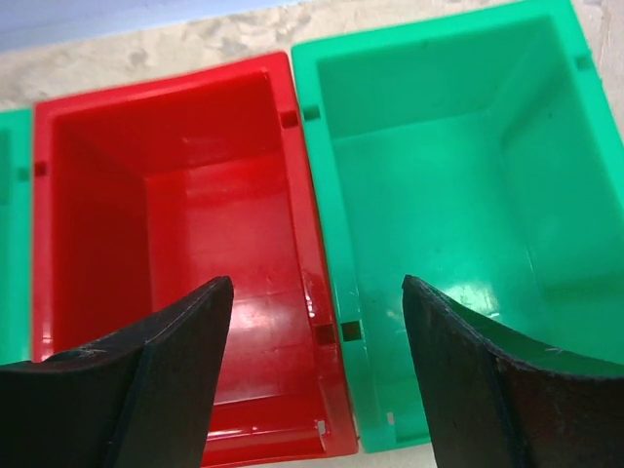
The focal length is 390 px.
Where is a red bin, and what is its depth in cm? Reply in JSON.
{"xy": [174, 184], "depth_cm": 23.9}
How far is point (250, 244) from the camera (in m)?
0.229
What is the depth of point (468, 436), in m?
0.083
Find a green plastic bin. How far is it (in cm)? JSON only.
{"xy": [466, 151], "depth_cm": 23.0}
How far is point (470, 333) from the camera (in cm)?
8.7
